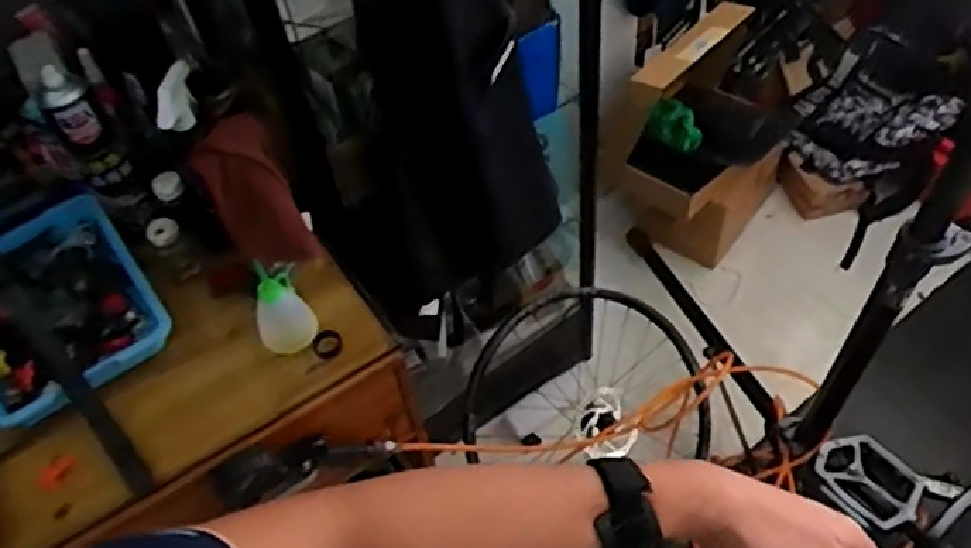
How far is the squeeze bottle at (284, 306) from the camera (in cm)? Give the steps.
Edges: (256, 259), (277, 354)
Actual size ≈ 12.0 cm
Apparent size = √((277 − 256)² + (354 − 259)²) = 97 px
Focal length ≈ 790 px
Depth = focal length × actual size / apparent size = 790 × 12.0 / 97 = 97.7 cm
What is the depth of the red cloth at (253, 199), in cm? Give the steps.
Edges: (220, 119), (289, 261)
Actual size ≈ 18.6 cm
Apparent size = √((289 − 220)² + (261 − 119)²) = 158 px
Depth = focal length × actual size / apparent size = 790 × 18.6 / 158 = 93.0 cm
